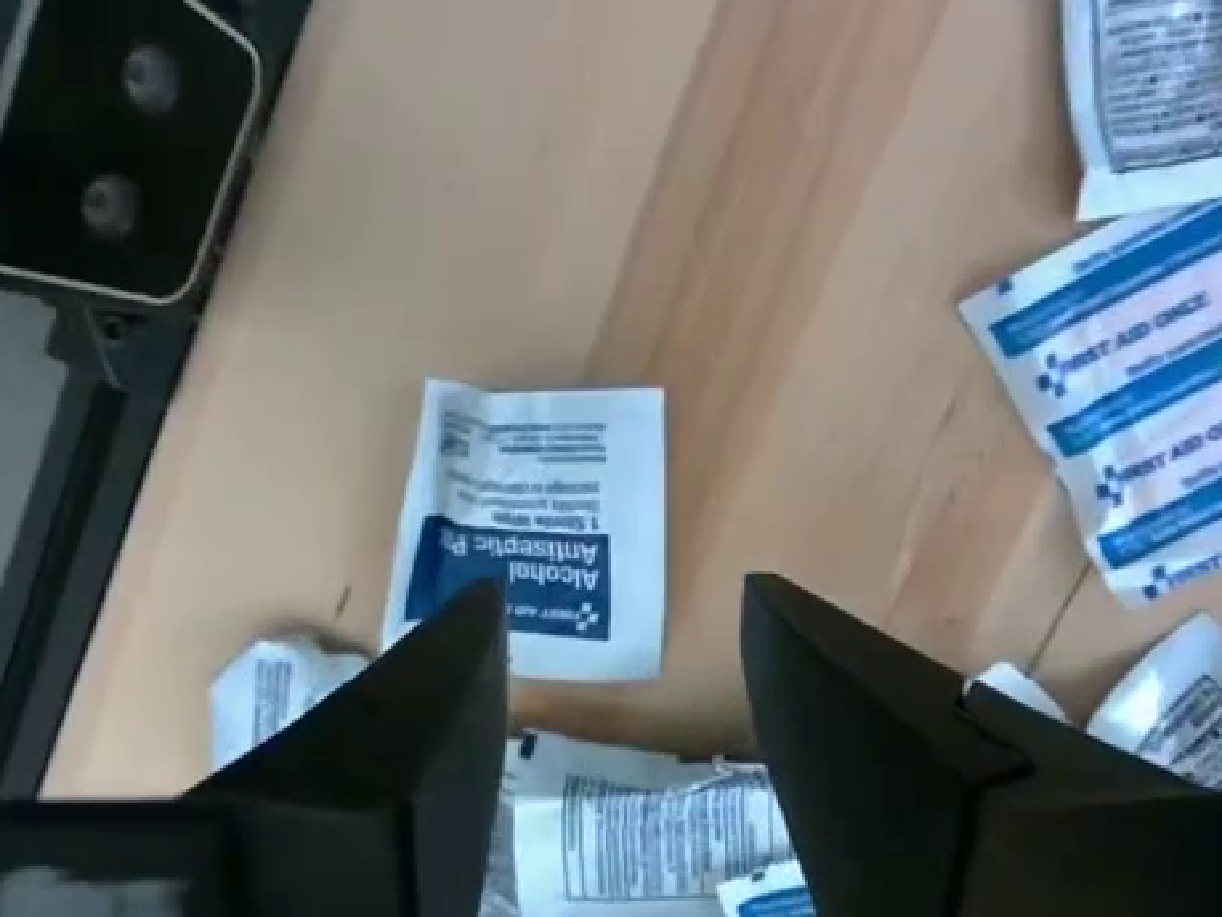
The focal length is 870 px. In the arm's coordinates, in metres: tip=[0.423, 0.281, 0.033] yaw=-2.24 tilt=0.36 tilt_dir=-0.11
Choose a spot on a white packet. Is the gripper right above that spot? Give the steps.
White packet: pixel (532, 514)
Going straight down, the gripper lands at: (666, 582)
Offset right in the picture: about -0.021 m
Offset up in the picture: about 0.011 m
Picture right, in the arm's axes = (cos(yaw), sin(yaw)) = (cos(-2.24), sin(-2.24)) = (-0.620, -0.784)
Picture up, in the arm's axes = (-sin(yaw), cos(yaw)) = (0.784, -0.620)
Move = offset right * picture right + offset up * picture up = -0.021 * (-0.620, -0.784) + 0.011 * (0.784, -0.620) = (0.022, 0.010) m
Target = tip + move = (0.423, 0.281) + (0.022, 0.010) = (0.445, 0.291) m
Length of the move = sqrt(0.022^2 + 0.010^2) = 0.024 m
Lined up (within 0.02 m)? 0.024 >= 0.02, so no
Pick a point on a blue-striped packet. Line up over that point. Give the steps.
Blue-striped packet: pixel (1194, 341)
Going straight down, the gripper lands at: (666, 582)
Offset right in the picture: about 0.079 m
Offset up in the picture: about 0.038 m
Picture right, in the arm's axes = (cos(yaw), sin(yaw)) = (cos(-2.24), sin(-2.24)) = (-0.620, -0.784)
Picture up, in the arm's axes = (-sin(yaw), cos(yaw)) = (0.784, -0.620)
Move = offset right * picture right + offset up * picture up = 0.079 * (-0.620, -0.784) + 0.038 * (0.784, -0.620) = (-0.019, -0.085) m
Target = tip + move = (0.423, 0.281) + (-0.019, -0.085) = (0.404, 0.196) m
Length of the move = sqrt((-0.019)^2 + (-0.085)^2) = 0.087 m
Lined up before the move (within 0.02 m)? 0.087 >= 0.02, so no
